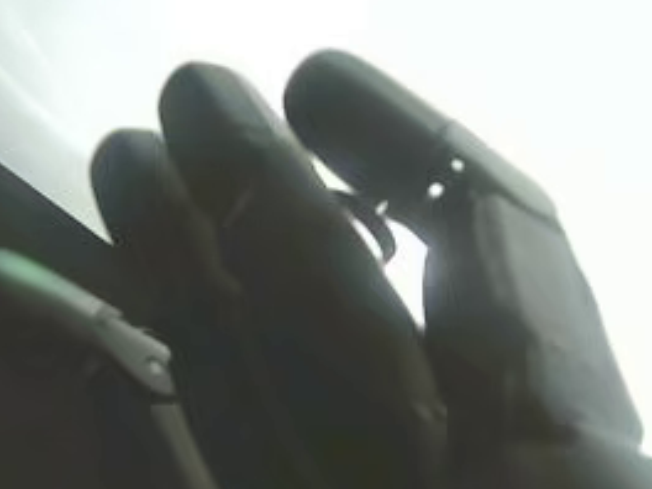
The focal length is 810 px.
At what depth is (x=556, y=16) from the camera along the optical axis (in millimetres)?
456

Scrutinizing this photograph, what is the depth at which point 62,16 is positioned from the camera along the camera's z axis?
52.5cm

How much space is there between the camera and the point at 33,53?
0.547 m

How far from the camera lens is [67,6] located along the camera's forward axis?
1.706 feet

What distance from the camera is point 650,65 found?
45.8cm

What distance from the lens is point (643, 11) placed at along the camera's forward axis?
444mm
